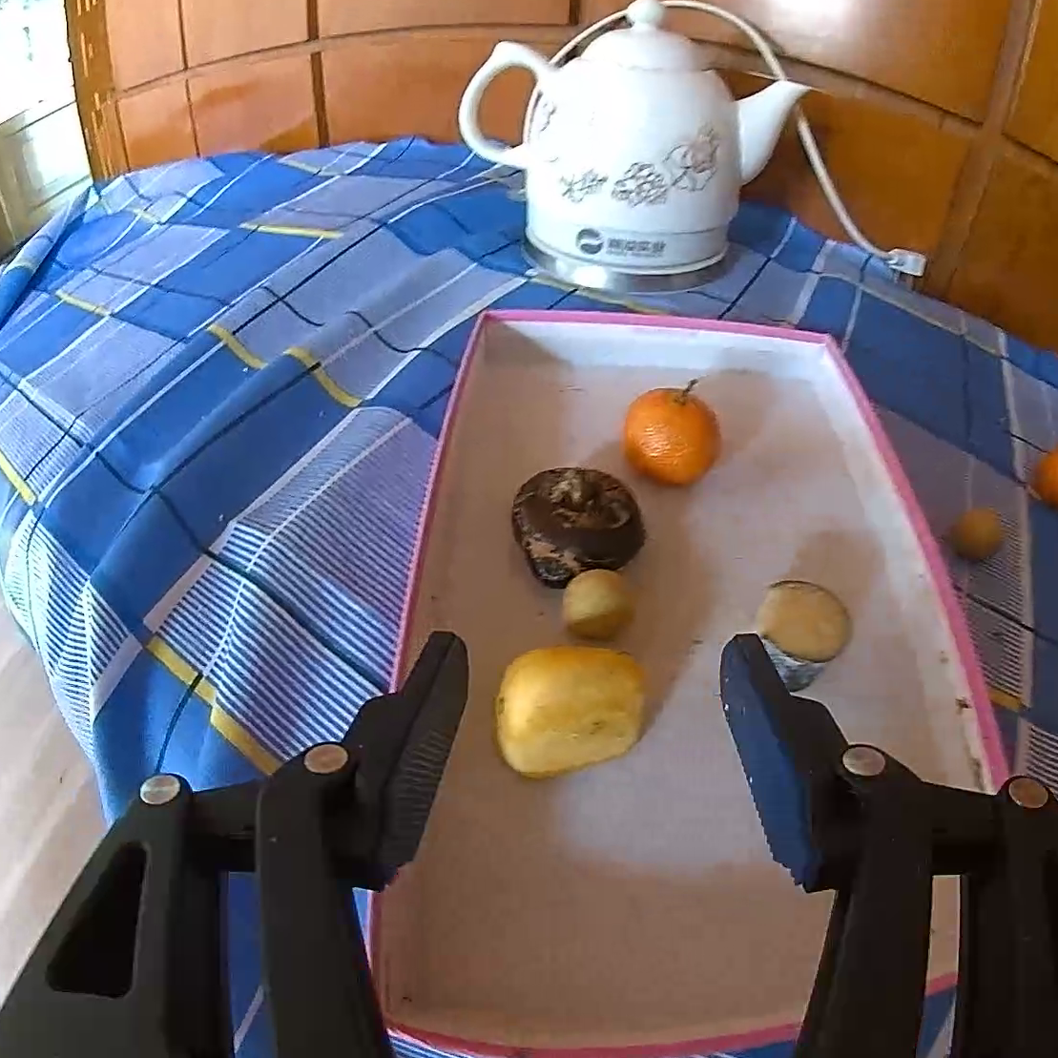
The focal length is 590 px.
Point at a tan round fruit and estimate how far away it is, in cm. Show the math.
Pixel: (598, 602)
Edges: (562, 603), (632, 603)
Apparent size = 632 - 562 = 70 px
Real size ≈ 2.3 cm
Distance from the camera = focal length × real size / apparent size = 590 × 2.3 / 70 = 19.4 cm
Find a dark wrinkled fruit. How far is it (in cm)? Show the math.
Pixel: (577, 520)
Edges: (517, 541), (637, 501)
Apparent size = √((637 - 517)² + (541 - 501)²) = 126 px
Real size ≈ 4.6 cm
Distance from the camera = focal length × real size / apparent size = 590 × 4.6 / 126 = 21.5 cm
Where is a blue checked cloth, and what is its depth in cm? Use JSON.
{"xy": [196, 396], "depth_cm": 27.4}
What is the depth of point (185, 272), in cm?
39.8
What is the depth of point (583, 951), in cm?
12.9
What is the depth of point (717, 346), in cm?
30.2
